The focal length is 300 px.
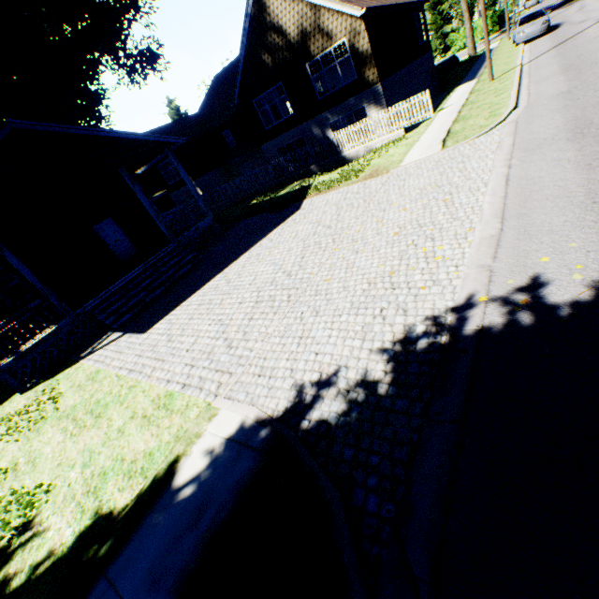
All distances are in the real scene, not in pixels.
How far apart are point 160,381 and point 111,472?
6.13 ft

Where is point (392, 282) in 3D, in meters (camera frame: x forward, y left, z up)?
(5.32, -1.65, 0.31)

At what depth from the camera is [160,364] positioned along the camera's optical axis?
6.92 meters

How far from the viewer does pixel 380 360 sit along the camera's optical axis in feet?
13.2

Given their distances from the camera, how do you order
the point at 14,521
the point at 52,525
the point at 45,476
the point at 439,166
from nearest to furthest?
1. the point at 52,525
2. the point at 14,521
3. the point at 45,476
4. the point at 439,166

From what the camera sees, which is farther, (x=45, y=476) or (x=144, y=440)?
(x=45, y=476)

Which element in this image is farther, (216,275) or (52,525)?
(216,275)

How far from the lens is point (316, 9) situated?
1691cm

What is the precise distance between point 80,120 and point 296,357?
35.1 meters

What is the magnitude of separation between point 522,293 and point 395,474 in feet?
9.34

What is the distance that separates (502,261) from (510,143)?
568 centimetres

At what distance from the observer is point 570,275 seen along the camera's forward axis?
12.4 ft

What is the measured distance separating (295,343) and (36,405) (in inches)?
322

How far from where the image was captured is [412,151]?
460 inches

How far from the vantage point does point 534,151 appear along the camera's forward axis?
23.2 ft

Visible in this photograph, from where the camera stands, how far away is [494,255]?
4727 mm

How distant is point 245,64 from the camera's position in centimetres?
2066

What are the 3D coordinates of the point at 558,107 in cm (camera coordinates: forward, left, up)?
(872, -753, 560)

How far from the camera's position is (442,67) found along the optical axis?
105 ft

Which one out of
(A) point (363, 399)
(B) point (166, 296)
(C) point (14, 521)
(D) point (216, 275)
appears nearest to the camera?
(A) point (363, 399)

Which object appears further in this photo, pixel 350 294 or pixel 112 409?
pixel 112 409

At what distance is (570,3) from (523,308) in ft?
158

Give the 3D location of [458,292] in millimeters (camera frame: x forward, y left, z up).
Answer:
(4438, -2350, 104)
